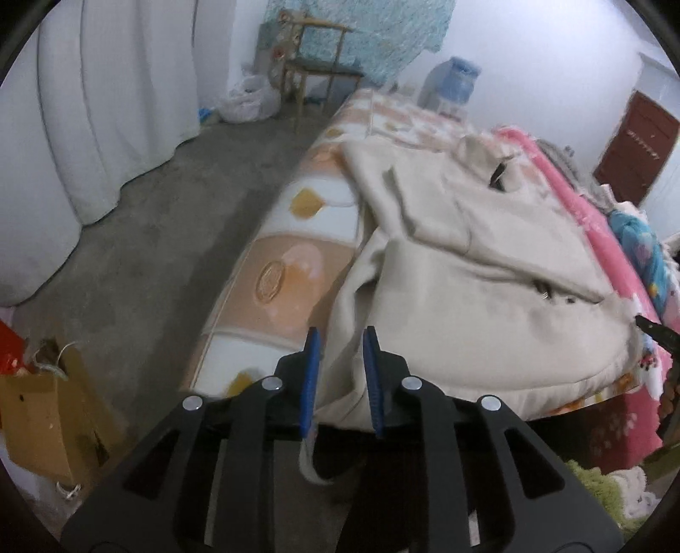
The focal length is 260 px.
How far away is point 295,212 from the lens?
0.783 feet

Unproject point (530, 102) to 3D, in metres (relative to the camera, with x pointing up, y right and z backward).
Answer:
(1.460, 1.637, -1.457)

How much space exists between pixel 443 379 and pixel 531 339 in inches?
4.42

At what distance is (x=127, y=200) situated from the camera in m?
0.80

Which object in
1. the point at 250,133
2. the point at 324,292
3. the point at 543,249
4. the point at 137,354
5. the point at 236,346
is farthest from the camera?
the point at 250,133

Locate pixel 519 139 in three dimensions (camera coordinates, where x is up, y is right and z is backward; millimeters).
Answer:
(472, 638, -693)

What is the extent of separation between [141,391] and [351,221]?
670mm

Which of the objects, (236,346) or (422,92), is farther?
(422,92)

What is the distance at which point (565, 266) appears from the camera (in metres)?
0.27

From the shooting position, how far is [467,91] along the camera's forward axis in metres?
1.49

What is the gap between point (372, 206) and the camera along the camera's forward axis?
9.57 inches

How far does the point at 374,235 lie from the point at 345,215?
41 mm

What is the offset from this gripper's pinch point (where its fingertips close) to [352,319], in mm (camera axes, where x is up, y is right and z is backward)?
(4, 7, -34)

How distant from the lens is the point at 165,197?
2.797 ft

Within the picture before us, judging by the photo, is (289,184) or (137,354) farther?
(137,354)

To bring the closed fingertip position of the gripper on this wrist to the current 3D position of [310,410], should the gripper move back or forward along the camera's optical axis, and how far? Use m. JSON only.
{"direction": "back", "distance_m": 0.060}

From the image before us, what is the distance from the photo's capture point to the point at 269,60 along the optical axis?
1.42 meters

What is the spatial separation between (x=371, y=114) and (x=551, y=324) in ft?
1.55

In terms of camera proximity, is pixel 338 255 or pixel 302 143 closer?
pixel 338 255

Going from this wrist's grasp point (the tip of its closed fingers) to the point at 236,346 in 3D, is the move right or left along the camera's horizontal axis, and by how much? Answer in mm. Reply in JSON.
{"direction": "left", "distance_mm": 69}

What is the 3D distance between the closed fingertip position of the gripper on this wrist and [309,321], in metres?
0.05

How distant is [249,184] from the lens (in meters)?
1.00

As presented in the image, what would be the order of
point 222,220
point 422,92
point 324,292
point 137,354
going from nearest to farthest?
1. point 324,292
2. point 137,354
3. point 222,220
4. point 422,92

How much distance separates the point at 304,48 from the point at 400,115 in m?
1.64

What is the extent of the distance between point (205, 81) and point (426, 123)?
153.9 centimetres

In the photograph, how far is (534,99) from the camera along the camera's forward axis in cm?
142.8

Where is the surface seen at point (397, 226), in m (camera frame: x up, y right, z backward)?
(0.039, 0.049, -0.226)
